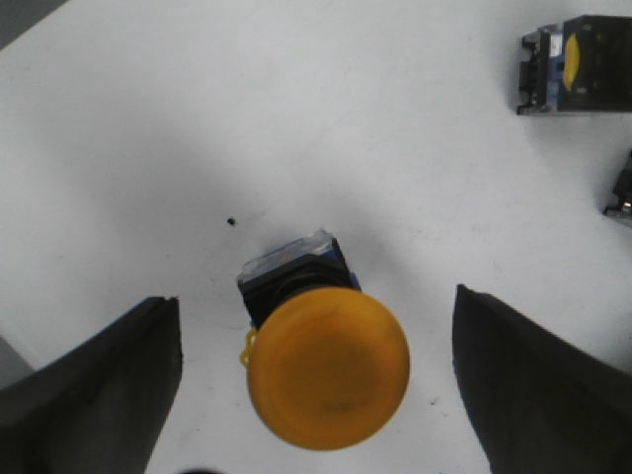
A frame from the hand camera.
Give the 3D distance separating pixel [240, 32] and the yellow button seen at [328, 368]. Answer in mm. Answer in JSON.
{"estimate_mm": 118}

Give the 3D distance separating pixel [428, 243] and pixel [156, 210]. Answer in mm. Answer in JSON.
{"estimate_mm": 103}

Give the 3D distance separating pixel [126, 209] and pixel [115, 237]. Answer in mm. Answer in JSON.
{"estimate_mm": 11}

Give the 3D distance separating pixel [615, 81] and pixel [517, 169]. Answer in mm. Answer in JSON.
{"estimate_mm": 50}

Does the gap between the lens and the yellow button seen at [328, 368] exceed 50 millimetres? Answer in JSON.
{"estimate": true}

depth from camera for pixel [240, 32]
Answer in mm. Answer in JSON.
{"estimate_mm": 169}

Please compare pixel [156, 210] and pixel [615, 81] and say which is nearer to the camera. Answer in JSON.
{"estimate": "pixel [615, 81]"}

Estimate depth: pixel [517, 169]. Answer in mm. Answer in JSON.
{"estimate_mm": 192}

